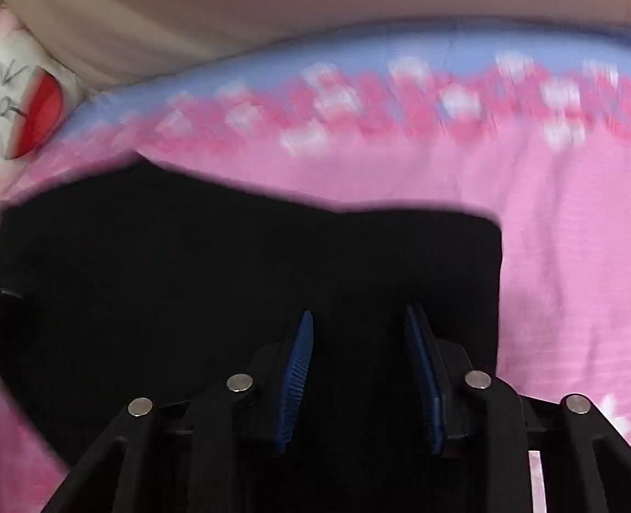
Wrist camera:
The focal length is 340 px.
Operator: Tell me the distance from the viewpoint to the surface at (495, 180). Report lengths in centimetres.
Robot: The surface at (495, 180) sits about 17.3cm away.
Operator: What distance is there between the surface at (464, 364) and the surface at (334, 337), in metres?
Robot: That's roughly 0.058m.
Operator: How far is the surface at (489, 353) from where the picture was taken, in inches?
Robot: I'd say 4.7in.
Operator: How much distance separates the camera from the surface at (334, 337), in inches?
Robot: Somewhere near 5.2in.
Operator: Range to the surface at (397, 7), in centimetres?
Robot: The camera is 27.0cm from the surface at (397, 7).
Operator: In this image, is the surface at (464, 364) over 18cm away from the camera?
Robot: No.
